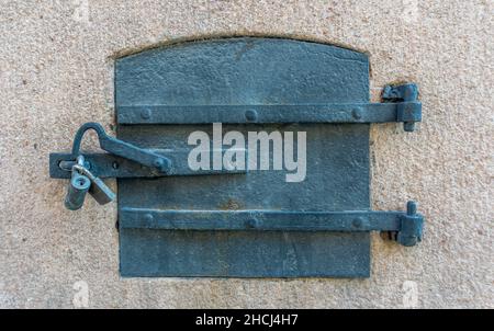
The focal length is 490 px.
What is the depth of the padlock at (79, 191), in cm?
108.4
